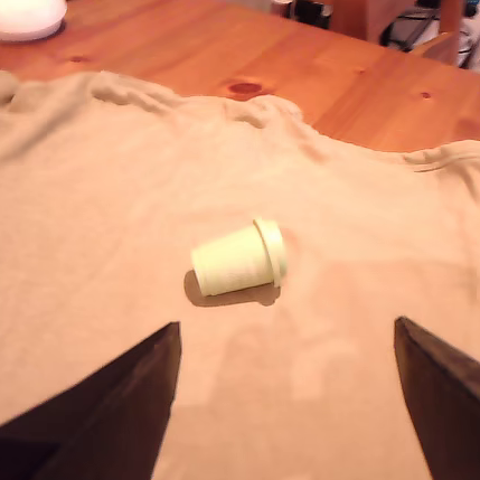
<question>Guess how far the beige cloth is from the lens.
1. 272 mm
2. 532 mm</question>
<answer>1</answer>
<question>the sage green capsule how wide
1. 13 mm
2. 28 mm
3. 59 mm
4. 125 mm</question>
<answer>2</answer>
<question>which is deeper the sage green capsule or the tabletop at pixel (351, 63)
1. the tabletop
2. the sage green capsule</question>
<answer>1</answer>
